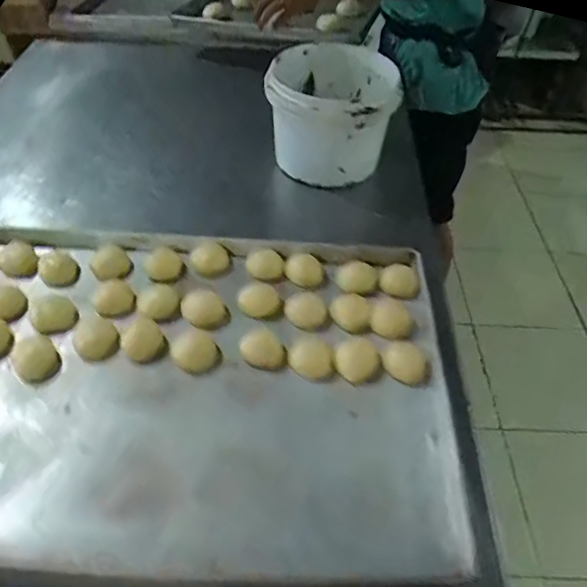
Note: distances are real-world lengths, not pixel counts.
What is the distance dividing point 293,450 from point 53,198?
0.64 meters

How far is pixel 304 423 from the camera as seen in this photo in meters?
0.61

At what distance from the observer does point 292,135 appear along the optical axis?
2.879ft

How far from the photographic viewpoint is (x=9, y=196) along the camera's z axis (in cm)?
92.3

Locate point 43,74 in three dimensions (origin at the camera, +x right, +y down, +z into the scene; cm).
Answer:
(-61.2, -53.8, 127.0)

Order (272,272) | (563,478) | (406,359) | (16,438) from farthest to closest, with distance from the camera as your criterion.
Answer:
(563,478) > (272,272) > (406,359) > (16,438)

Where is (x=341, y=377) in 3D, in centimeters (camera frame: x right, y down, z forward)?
(6.0, 10.6, 65.0)

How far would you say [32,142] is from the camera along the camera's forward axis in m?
1.06

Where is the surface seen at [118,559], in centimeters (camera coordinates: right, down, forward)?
(-16.8, 25.7, 50.0)

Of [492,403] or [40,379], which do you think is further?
[492,403]

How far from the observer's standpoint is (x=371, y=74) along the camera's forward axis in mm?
925

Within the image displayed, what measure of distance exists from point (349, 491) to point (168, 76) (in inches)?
40.77

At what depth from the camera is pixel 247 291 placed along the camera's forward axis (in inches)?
28.85

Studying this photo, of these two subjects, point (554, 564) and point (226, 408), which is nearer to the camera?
point (226, 408)

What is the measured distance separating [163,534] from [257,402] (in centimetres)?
17.7

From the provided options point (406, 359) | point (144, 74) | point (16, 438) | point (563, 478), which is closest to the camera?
point (16, 438)

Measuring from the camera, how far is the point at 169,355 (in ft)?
2.17

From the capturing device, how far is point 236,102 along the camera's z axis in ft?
3.42

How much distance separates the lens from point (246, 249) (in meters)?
0.77

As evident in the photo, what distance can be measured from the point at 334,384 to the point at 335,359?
0.108 ft

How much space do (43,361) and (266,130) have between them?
0.56m

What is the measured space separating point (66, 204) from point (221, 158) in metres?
0.29
